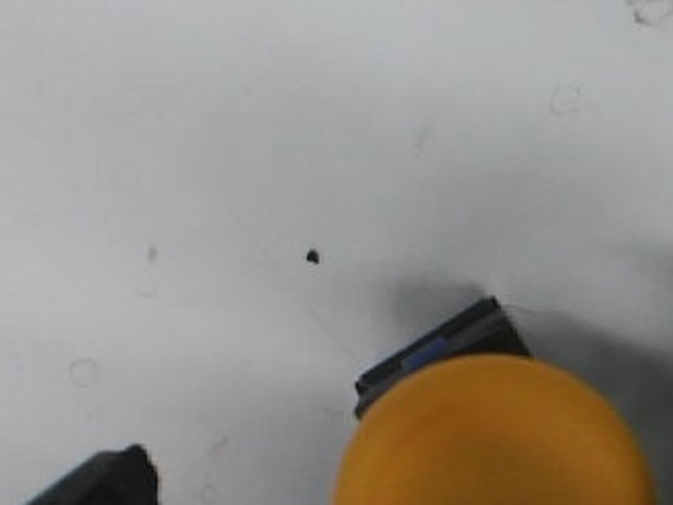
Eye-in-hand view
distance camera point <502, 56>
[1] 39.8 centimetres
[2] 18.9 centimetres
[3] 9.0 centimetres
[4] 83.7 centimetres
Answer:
2
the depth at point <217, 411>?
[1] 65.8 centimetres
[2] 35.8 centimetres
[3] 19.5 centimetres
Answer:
3
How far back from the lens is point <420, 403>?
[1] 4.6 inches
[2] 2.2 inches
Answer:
1
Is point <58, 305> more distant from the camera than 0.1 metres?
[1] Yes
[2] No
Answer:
1
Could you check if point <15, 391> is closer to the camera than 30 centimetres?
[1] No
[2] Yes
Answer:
2
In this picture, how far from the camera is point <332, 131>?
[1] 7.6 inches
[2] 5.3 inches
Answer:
1
